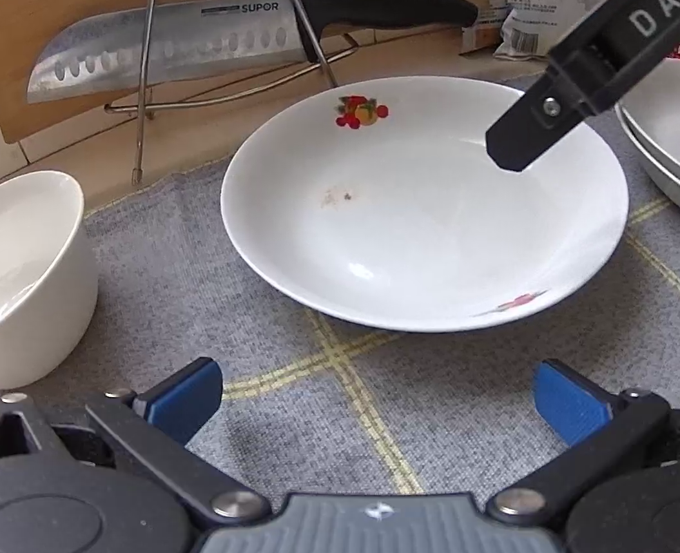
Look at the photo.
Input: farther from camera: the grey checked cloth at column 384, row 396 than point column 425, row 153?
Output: no
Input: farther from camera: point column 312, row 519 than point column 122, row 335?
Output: no
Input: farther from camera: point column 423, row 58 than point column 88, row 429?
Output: yes
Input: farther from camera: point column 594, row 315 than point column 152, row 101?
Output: no
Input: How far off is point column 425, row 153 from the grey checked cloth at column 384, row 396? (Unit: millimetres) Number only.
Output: 143
